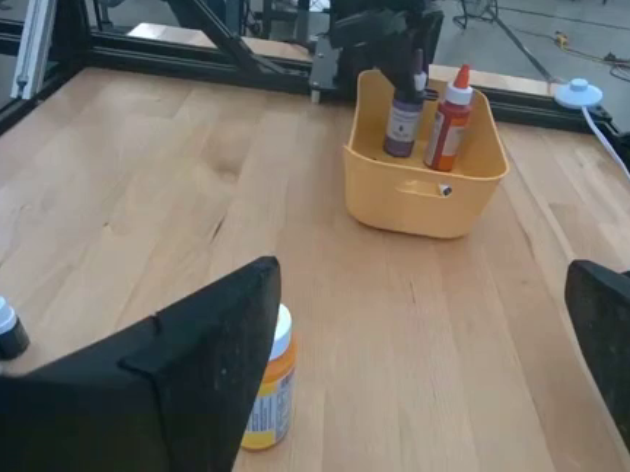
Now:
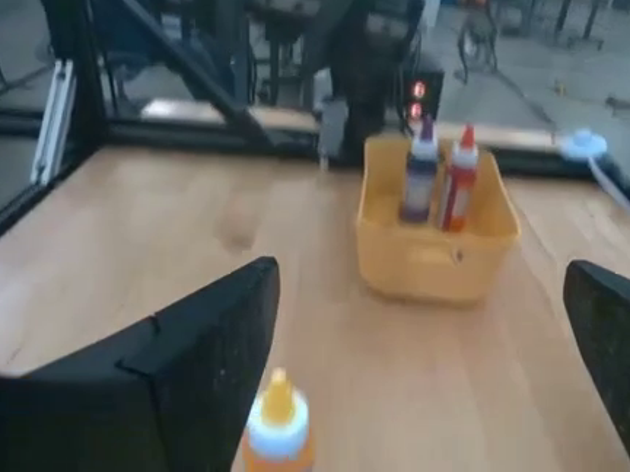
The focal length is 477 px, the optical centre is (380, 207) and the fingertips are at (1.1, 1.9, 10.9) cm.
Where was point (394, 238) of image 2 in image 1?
[382, 174]
